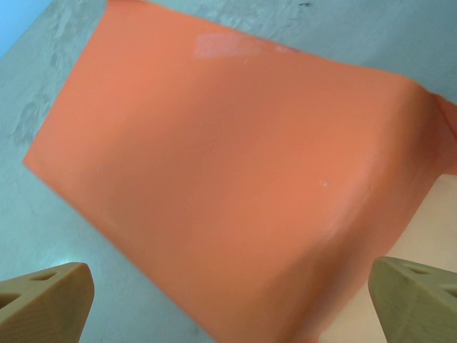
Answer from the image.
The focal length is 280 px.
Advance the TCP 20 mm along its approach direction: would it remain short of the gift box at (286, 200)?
yes
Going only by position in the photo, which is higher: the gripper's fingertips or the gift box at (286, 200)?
the gift box at (286, 200)
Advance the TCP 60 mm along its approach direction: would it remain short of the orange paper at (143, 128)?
yes
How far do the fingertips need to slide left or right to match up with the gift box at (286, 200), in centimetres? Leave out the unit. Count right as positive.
2.7
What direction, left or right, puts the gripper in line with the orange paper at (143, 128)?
left
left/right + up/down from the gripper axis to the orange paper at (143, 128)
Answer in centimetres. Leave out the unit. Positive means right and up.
-5.1, 2.0
